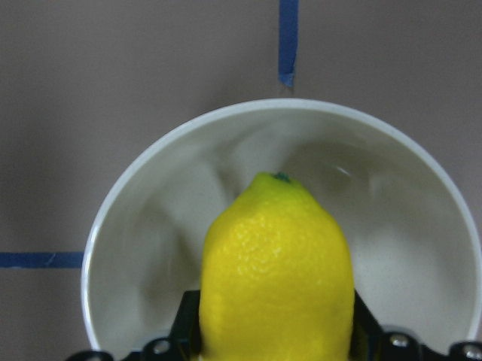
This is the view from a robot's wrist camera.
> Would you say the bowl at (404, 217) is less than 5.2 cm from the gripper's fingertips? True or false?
false
